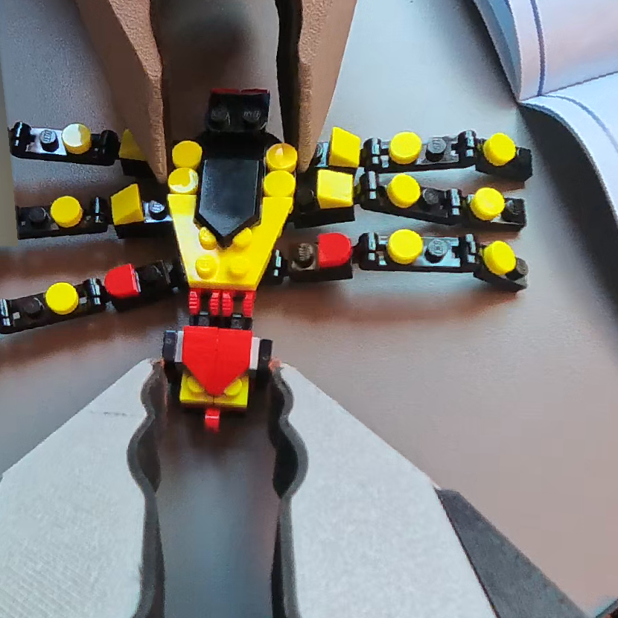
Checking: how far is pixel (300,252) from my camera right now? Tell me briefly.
Its depth is about 15.6 centimetres.

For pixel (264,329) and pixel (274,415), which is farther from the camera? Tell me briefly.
Looks like pixel (264,329).

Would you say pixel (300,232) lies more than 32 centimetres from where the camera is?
nope

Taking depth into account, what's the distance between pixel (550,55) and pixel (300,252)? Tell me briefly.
I get 9.5 centimetres.

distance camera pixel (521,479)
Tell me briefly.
Roughly 14.9 centimetres from the viewpoint.

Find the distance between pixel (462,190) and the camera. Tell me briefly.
Looks like 18.4 centimetres.

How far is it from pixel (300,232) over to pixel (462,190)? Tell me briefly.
roughly 4.6 centimetres

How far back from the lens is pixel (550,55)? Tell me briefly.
I'd estimate 19.5 centimetres.

